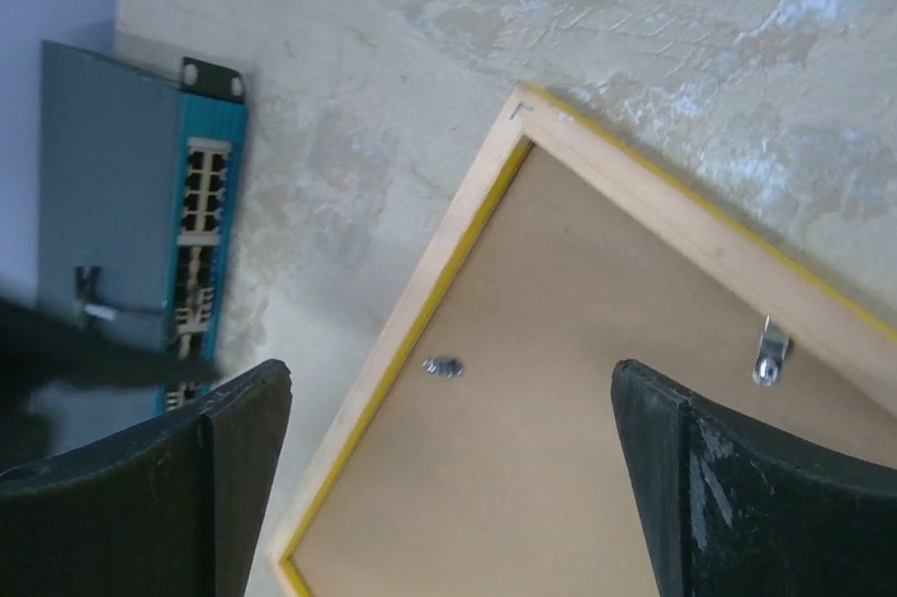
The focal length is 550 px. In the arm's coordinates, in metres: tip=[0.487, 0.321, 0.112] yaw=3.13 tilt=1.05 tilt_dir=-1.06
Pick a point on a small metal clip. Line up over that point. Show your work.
Small metal clip: pixel (773, 349)
Where the gripper would land: (600, 343)
Gap right in the picture ≈ 0.060 m
Gap up in the picture ≈ 0.003 m
Picture right, in the arm's axes = (cos(yaw), sin(yaw)) = (cos(3.13), sin(3.13)) = (-1.000, 0.012)
Picture up, in the arm's axes = (-sin(yaw), cos(yaw)) = (-0.012, -1.000)
Move = gap right · picture right + gap up · picture up = 0.060 · (-1.000, 0.012) + 0.003 · (-0.012, -1.000) = (-0.060, -0.002) m
Target = tip + move = (0.487, 0.321) + (-0.060, -0.002) = (0.427, 0.319) m
Length of the move = √((-0.060)² + (-0.002)²) = 0.060 m
Lined up to begin with (within 0.02 m)? 0.060 ≥ 0.02, so no
